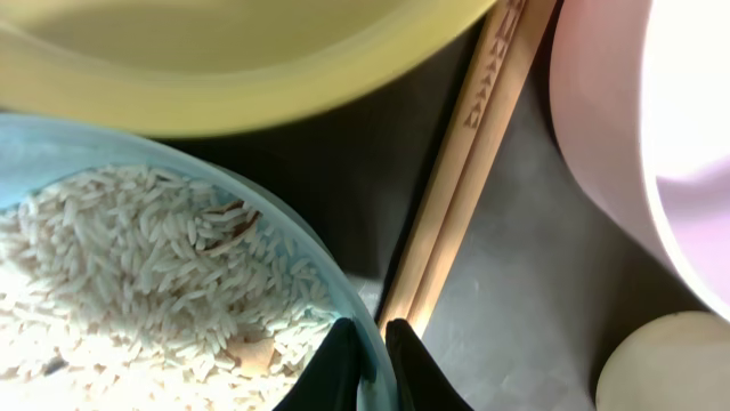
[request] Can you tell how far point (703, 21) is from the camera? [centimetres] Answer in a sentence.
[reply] From the look of it, point (703, 21) is 10.1 cm from the camera.
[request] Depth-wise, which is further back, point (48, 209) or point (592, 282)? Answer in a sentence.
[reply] Seen from the camera, of point (48, 209) and point (592, 282) the further one is point (592, 282).
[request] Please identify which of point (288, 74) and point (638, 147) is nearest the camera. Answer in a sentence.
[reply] Of point (638, 147) and point (288, 74), the one nearer the lens is point (638, 147).
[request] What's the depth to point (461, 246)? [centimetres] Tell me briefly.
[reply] The image puts point (461, 246) at a depth of 11.3 cm.
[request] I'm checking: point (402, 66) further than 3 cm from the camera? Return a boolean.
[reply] True
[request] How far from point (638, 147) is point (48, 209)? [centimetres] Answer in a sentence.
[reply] The real-world distance between point (48, 209) and point (638, 147) is approximately 12.7 cm.
